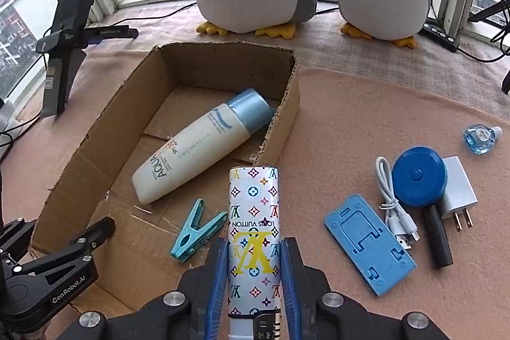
Give me a length estimate for the white lotion tube at (225, 127).

About 140 mm, I think.

How far apart are the white lotion tube at (225, 127) and the cardboard box at (182, 80) in real space, point to point?

Close to 124 mm.

Which is nearer to the camera, would you say: the cardboard box at (182, 80) or the white lotion tube at (225, 127)?

The white lotion tube, it seems.

Find the distance between the teal clip at (192, 236) and the camera.

211 mm, roughly.

